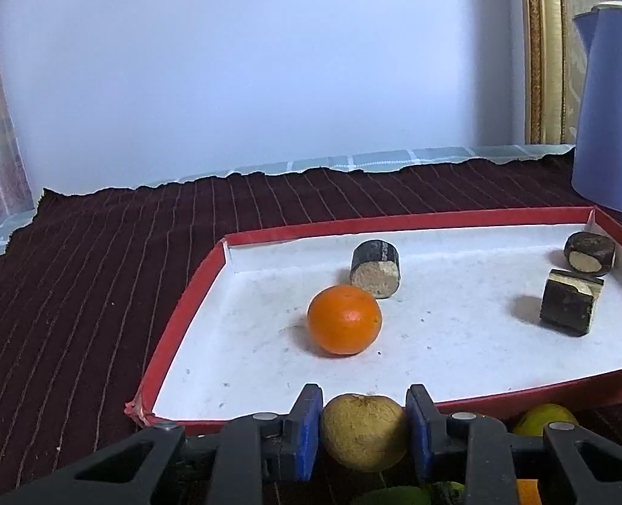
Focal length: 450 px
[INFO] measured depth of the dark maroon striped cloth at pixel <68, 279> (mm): 416
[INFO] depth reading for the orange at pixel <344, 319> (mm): 249
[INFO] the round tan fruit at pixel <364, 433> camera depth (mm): 123
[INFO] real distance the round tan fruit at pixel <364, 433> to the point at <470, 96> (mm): 849
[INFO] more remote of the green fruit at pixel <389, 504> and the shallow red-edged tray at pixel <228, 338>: shallow red-edged tray
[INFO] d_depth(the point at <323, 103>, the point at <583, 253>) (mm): 592
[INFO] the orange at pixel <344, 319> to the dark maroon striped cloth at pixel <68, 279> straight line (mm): 317
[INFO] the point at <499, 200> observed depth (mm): 452
